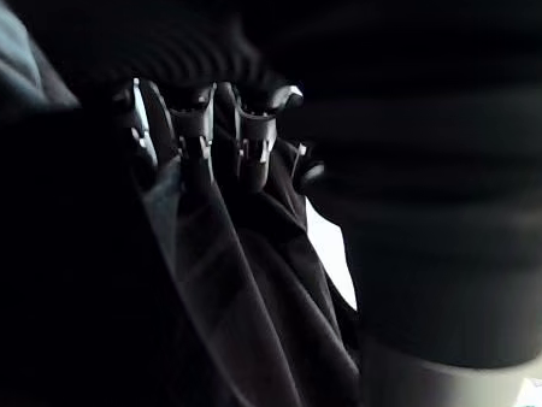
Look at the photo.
Estimate how far from the lens the surface at (396, 378) is. Answer: It's 7.2 centimeters away.
Which of the two, the surface at (496, 406) or the surface at (336, 344), is further from the camera? Answer: The surface at (336, 344) is further.
Quick check: how far is the surface at (496, 406) from the surface at (396, 378)? Answer: About 2.1 centimeters, straight-line.
